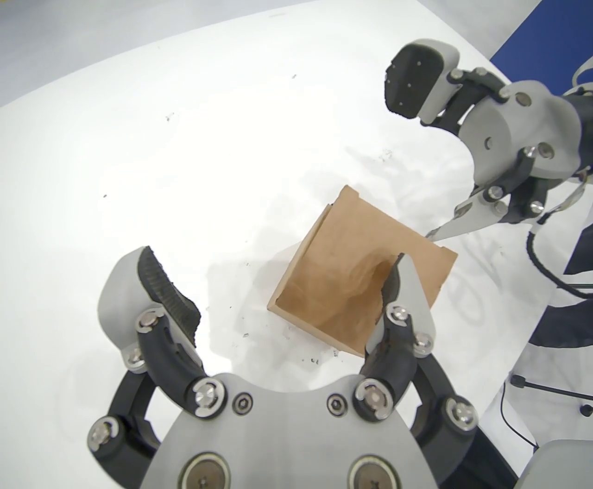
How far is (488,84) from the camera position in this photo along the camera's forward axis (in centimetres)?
13.4

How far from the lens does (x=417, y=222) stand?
0.861ft

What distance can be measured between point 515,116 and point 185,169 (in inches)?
10.78

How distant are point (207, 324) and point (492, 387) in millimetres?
300

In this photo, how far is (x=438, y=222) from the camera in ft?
0.88

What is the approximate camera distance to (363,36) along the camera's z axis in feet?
1.15

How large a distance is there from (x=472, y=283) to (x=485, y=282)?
1.9 cm

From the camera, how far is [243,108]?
26.6cm

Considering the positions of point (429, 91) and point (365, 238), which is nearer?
point (365, 238)

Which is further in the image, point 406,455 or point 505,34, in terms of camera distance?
point 505,34

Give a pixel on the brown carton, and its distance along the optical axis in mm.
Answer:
(343,278), 124 mm

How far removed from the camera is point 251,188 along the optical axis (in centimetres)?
23.7

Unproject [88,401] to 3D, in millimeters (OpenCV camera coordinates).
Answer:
(-157, 120, 160)

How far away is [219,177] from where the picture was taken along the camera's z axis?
234 millimetres

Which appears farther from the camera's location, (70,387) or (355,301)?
(70,387)

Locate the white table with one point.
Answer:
(185, 162)

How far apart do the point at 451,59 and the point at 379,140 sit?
0.510ft

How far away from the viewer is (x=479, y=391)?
21.3 centimetres

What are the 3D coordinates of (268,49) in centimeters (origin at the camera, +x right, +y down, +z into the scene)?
(-2.7, -28.6, 30.4)
